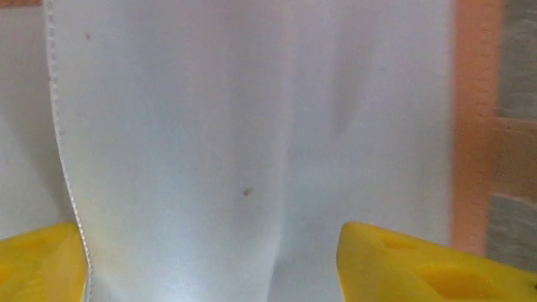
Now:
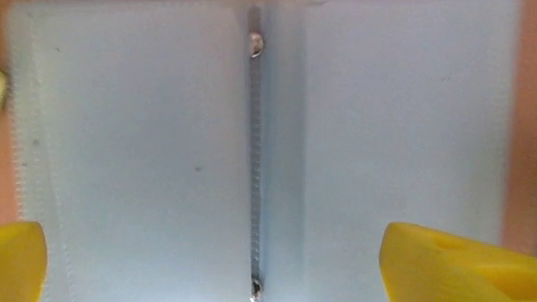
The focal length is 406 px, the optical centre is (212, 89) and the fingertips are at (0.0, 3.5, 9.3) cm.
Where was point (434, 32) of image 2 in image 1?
[365, 19]
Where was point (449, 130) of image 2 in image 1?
[392, 124]
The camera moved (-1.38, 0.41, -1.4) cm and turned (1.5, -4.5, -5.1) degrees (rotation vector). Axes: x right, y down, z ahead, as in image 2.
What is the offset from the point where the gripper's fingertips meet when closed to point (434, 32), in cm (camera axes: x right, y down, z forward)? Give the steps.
Same point in image 1: (365, 19)
Lens distortion: small
Corrected for the turn = (365, 19) rotated by (-1.5, 4.5, 5.1) degrees = (407, 43)
Shift in x = 407 - 434 = -27 px
Pixels from centre = 407 - 212 = 195 px
Depth = (focal length * move right - pixels from centre * move ahead) / shift = (406 * (-1.38) - 195 * (-1.4)) / (-27) = (-560.28 - (-273)) / (-27) = -287.28 / (-27) = 10.6 cm
Right of the camera = (x - centre x) * depth / focal length = (434 - 212) * 10.6 / 406 = 5.8 cm
Down from the camera = (y - centre y) * depth / focal length = (32 - 89) * 10.6 / 406 = -1.5 cm
From the fingertips = (right, down, depth) - fingertips = (5.8, -1.5, 10.6) - (0.0, 3.5, 9.3) = (5.8, -5.0, 1.3) cm
Is that point where the fingertips would close? no
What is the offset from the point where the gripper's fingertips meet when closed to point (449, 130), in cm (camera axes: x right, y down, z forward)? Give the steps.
Same point in image 1: (392, 124)
Lens distortion: small
Corrected for the turn = (392, 124) rotated by (-1.5, 4.5, 5.1) degrees = (428, 154)
Shift in y = 154 - 130 = 24 px
Pixels from centre = 154 - 89 = 65 px
Depth = (focal length * move down - pixels from centre * move ahead) / shift = (406 * 0.41 - 65 * (-1.4)) / 24 = (166.46 - (-91)) / 24 = 257.46 / 24 = 10.7 cm
Right of the camera = (x - centre x) * depth / focal length = (449 - 212) * 10.7 / 406 = 6.2 cm
Down from the camera = (y - centre y) * depth / focal length = (130 - 89) * 10.7 / 406 = 1.1 cm
From the fingertips = (right, down, depth) - fingertips = (6.2, 1.1, 10.7) - (0.0, 3.5, 9.3) = (6.2, -2.4, 1.4) cm
Is that point where the fingertips would close? no
